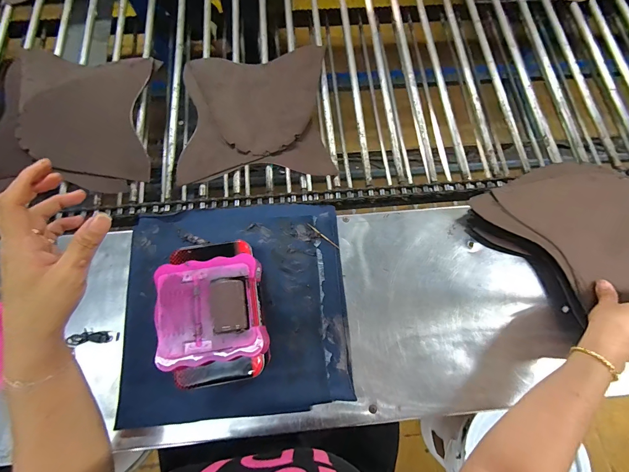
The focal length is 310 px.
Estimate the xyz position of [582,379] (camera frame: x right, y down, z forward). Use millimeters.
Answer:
(300, 160, 347)

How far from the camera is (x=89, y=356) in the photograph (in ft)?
2.574

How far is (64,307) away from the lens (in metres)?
0.253

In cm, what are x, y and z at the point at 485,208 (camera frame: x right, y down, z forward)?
(26.8, -4.3, 48.7)

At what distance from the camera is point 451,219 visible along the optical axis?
1.640ft

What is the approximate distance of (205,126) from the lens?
1.799 feet

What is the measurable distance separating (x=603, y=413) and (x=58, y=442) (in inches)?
62.84

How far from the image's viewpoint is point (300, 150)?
0.549 m

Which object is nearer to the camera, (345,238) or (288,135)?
(345,238)

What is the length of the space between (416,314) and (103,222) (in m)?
0.402

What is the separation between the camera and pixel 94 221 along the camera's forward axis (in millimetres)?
261

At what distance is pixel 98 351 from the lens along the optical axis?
799mm

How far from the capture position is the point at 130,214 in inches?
20.03

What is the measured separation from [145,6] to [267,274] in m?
0.666

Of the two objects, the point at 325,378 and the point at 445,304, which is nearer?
the point at 325,378

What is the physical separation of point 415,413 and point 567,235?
13.50 inches

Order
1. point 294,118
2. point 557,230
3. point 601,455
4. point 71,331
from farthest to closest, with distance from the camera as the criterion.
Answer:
point 601,455
point 294,118
point 557,230
point 71,331

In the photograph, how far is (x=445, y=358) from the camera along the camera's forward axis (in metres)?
0.437

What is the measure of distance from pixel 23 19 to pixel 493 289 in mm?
1047

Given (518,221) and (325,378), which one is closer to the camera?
(325,378)

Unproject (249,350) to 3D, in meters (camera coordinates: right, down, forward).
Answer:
(-0.067, 0.118, 0.320)

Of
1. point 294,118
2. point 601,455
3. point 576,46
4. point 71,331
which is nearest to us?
point 71,331

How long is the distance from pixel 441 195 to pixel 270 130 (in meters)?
0.320
